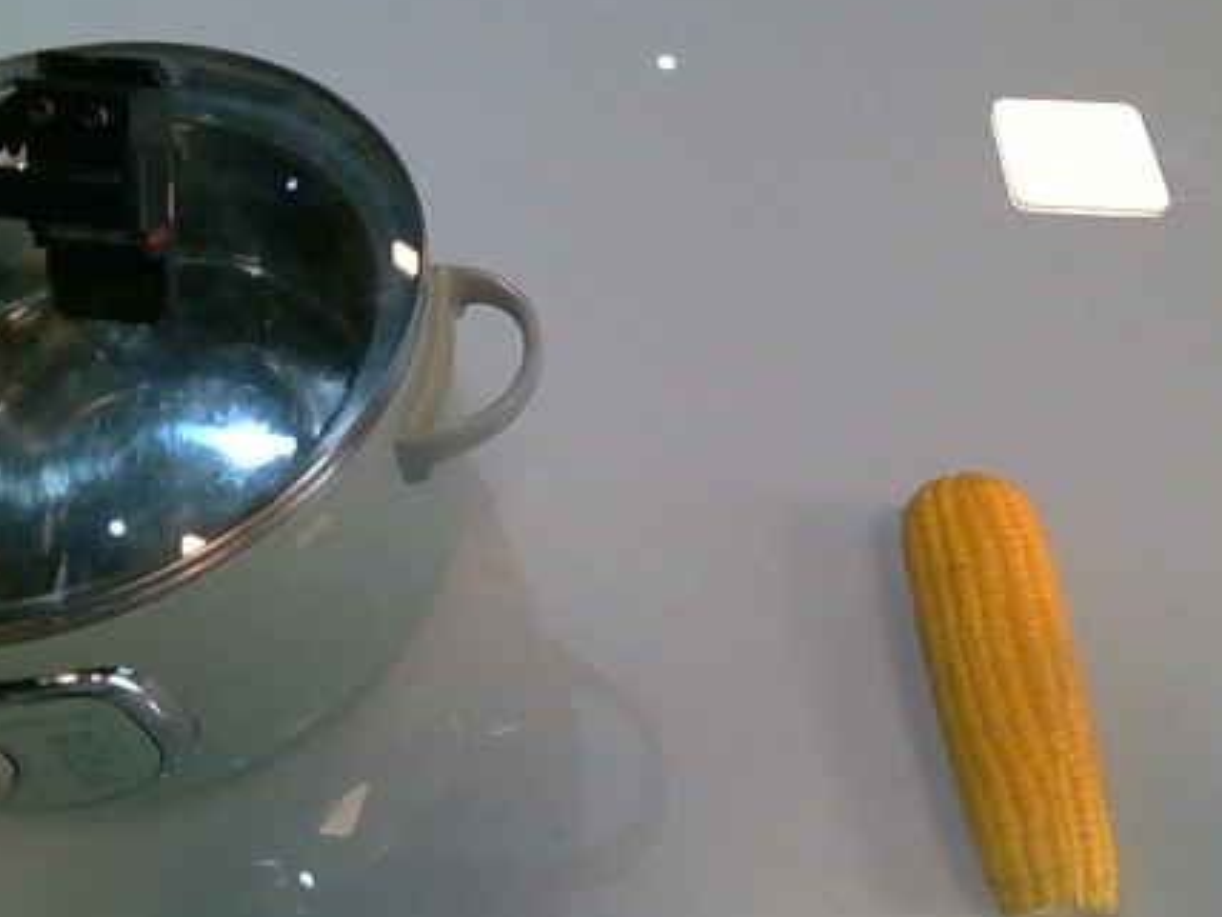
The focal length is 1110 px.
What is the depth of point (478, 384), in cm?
35.0
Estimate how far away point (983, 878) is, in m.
0.363
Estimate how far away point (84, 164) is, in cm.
24.8
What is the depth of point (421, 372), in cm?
34.6
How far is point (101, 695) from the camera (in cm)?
31.0
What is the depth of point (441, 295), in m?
0.367
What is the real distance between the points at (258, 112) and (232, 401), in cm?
18.9
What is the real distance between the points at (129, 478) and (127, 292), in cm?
18.3
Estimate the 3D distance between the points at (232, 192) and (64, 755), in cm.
21.1
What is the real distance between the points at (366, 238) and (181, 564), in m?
0.139
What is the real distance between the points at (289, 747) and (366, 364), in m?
0.146
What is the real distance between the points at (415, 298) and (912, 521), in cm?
21.3
